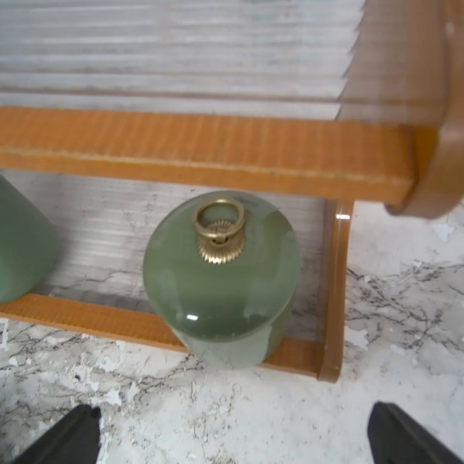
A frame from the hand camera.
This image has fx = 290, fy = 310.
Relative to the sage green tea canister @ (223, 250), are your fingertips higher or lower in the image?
Lower.
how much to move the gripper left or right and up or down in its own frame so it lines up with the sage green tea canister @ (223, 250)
Left: 0.7cm, then up: 3.3cm.
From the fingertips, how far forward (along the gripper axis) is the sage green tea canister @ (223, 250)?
5.3cm.
